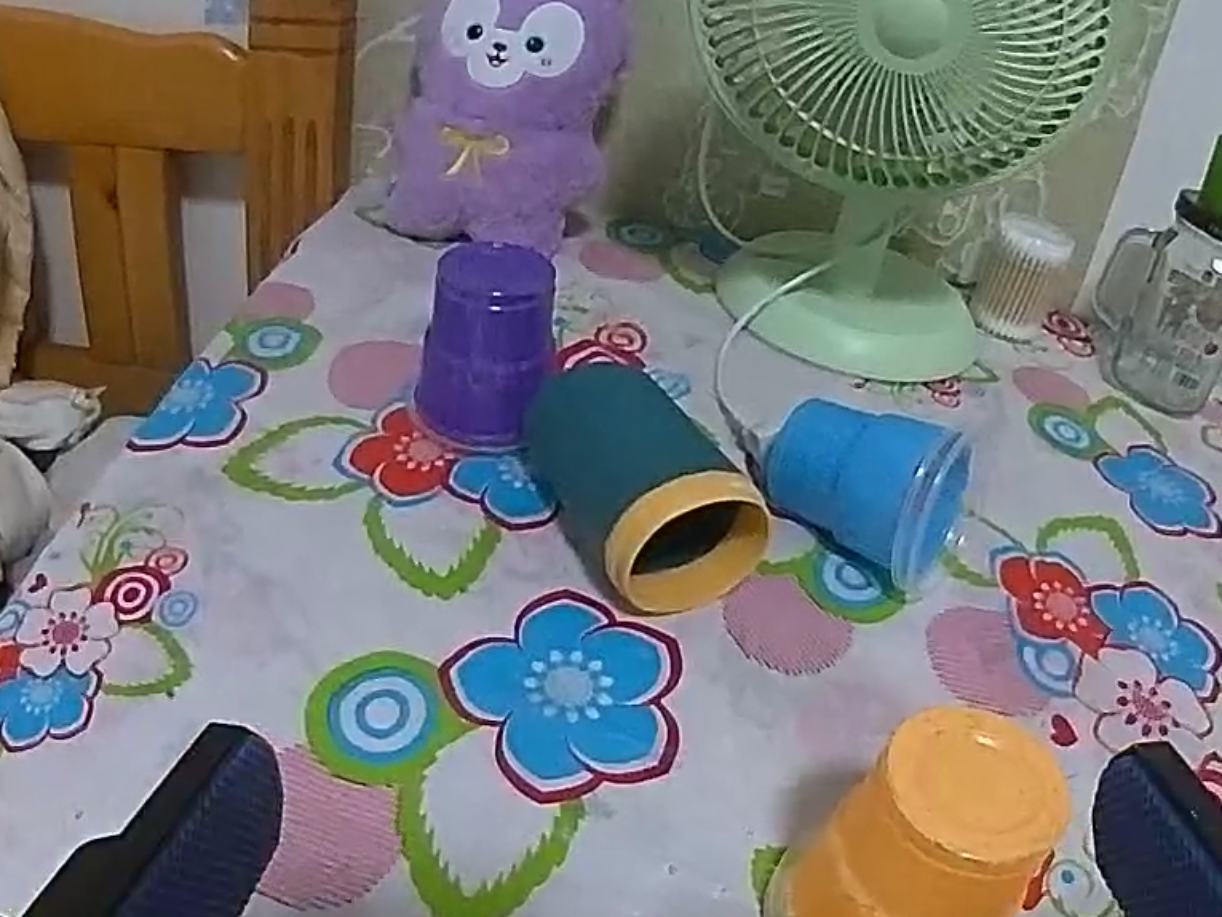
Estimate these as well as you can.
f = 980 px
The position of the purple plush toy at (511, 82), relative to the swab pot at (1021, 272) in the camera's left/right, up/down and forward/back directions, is 33.5cm left, 10.0cm up and 7.8cm back.
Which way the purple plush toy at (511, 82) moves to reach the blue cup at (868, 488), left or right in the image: right.
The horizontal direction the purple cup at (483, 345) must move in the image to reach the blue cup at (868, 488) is right.
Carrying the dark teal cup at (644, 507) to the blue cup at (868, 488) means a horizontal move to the right in the frame.
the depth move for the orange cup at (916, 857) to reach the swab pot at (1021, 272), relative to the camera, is farther
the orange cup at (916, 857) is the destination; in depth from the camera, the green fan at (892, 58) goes closer
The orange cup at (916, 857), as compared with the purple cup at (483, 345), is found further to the right in the image.
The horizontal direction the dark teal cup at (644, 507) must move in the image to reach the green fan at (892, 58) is right.
